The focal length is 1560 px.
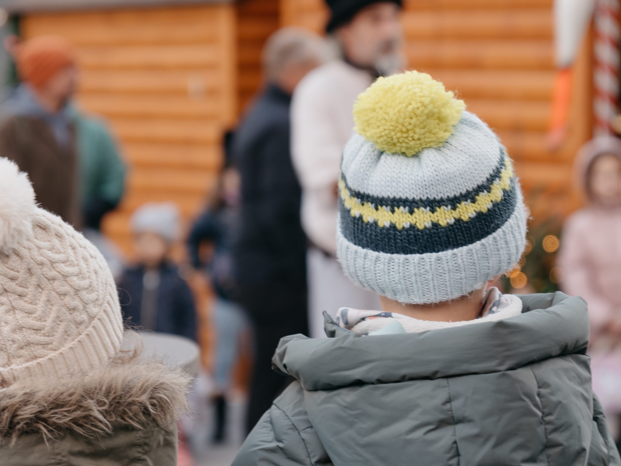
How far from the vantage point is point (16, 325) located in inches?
88.3

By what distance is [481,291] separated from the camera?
2407 millimetres

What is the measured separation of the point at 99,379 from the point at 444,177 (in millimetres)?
578

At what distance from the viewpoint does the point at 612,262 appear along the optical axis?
21.8ft

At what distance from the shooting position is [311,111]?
18.0 ft

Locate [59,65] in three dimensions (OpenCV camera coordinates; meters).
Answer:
(-0.97, -0.65, 6.03)

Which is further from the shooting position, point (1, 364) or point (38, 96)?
point (38, 96)

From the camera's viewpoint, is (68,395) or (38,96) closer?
(68,395)

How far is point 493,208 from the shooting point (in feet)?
7.65

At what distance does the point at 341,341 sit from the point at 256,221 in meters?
3.72

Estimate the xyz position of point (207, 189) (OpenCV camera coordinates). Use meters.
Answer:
(-0.70, -0.29, 10.51)

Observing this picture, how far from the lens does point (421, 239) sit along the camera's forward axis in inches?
90.7

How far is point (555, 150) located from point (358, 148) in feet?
19.1

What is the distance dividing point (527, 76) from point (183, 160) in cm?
323

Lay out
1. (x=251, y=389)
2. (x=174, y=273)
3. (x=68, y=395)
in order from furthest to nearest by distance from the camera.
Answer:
1. (x=174, y=273)
2. (x=251, y=389)
3. (x=68, y=395)

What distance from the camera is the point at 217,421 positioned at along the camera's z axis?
7349 millimetres

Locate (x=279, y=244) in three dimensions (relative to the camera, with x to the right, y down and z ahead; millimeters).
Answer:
(-116, 43, 5890)

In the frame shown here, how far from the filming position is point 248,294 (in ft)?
19.6

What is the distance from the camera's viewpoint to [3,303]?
2.24 m

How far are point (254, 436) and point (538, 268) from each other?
16.8 ft

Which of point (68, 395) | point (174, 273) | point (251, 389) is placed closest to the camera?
point (68, 395)

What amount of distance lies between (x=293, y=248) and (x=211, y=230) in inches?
81.4

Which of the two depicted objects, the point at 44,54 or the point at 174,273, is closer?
the point at 44,54
